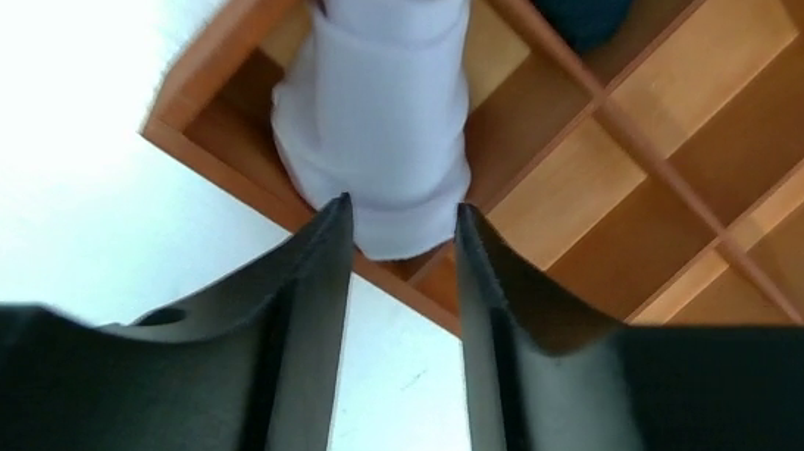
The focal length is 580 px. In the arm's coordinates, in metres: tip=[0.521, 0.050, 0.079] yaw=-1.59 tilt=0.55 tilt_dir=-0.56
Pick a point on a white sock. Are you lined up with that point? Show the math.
White sock: pixel (372, 96)
Where the gripper would land: (389, 185)
Offset right in the image ≈ -0.006 m
Offset up in the image ≈ 0.029 m
Image right, in the arm's axes = (cos(yaw), sin(yaw)) = (cos(-1.59), sin(-1.59)) = (-0.019, -1.000)
Image up, in the arm's axes = (-sin(yaw), cos(yaw)) = (1.000, -0.019)
Move = offset right × image right + offset up × image up = -0.006 × (-0.019, -1.000) + 0.029 × (1.000, -0.019) = (0.029, 0.005) m
New position = tip + move = (0.521, 0.050) + (0.029, 0.005) = (0.550, 0.055) m
Distance to move = √(0.029² + 0.005²) = 0.029 m
Lined up (within 0.02 m)? 0.029 ≥ 0.02, so no
